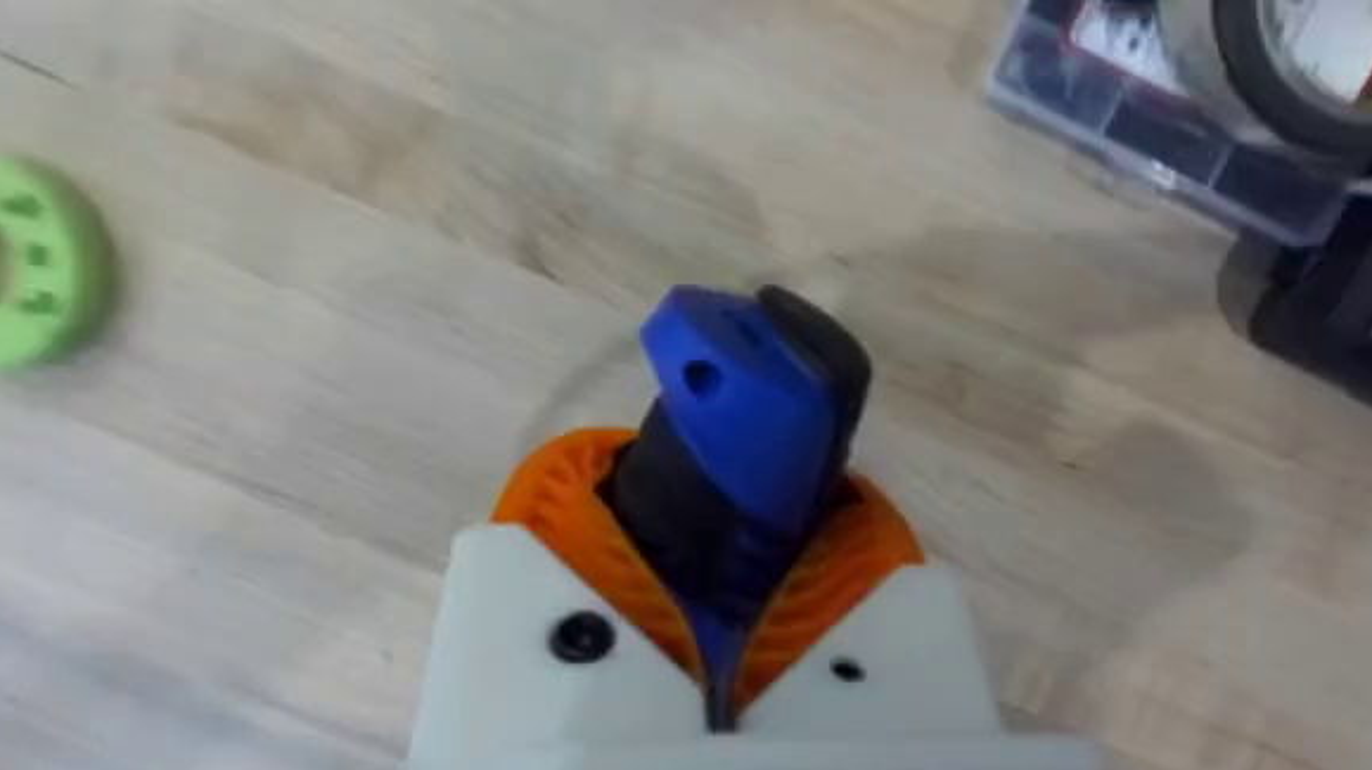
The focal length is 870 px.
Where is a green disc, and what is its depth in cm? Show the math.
Location: (24, 271)
Endpoints: (24, 162), (24, 366)
Apparent size = 366 - 162 = 204 px
Real size: about 8.2 cm
Depth = focal length * real size / apparent size = 870 * 8.2 / 204 = 35.0 cm
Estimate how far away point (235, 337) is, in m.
0.37
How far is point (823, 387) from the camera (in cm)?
16.6
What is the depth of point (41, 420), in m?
0.38
